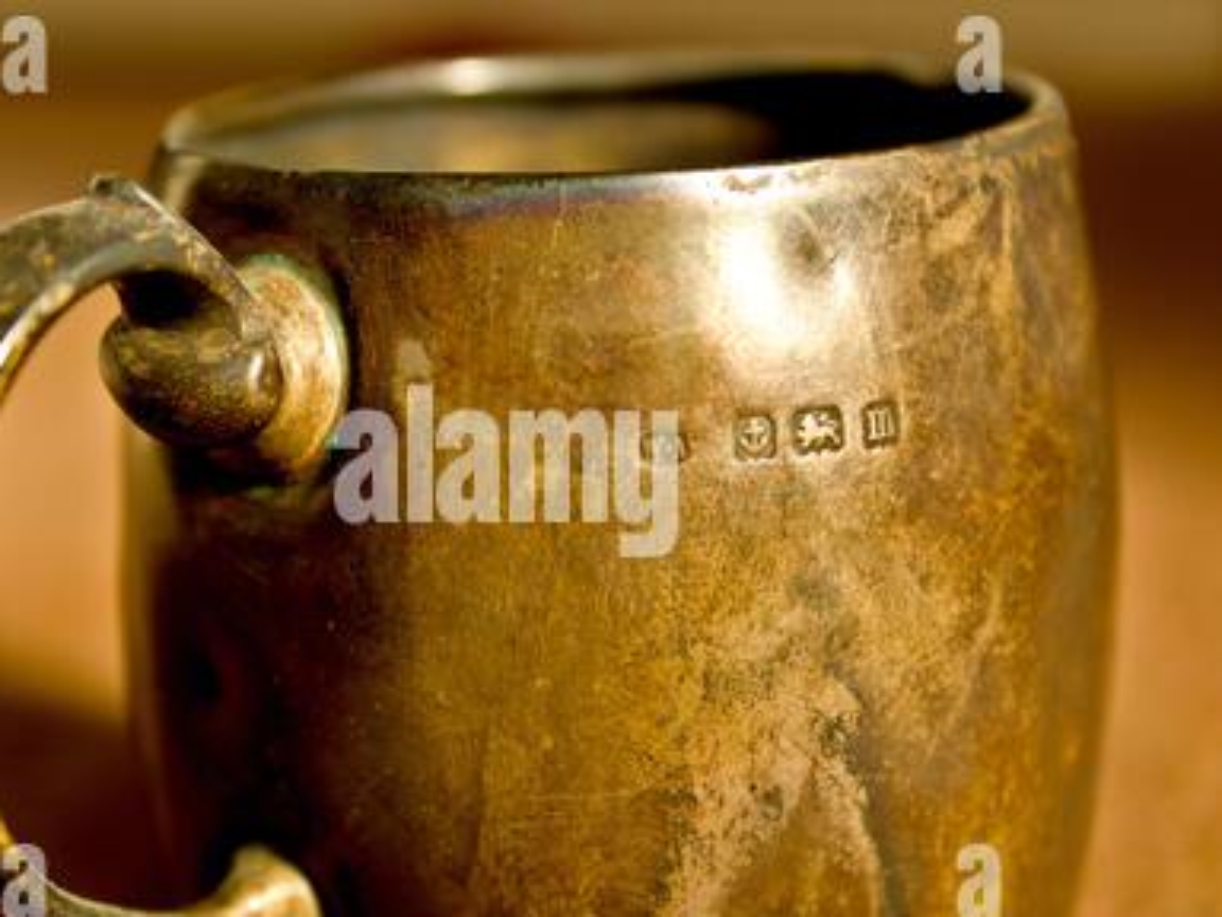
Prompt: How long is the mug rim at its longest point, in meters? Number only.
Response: 0.072

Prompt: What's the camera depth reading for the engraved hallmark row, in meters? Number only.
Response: 0.212

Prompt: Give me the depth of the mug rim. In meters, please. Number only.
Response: 0.273

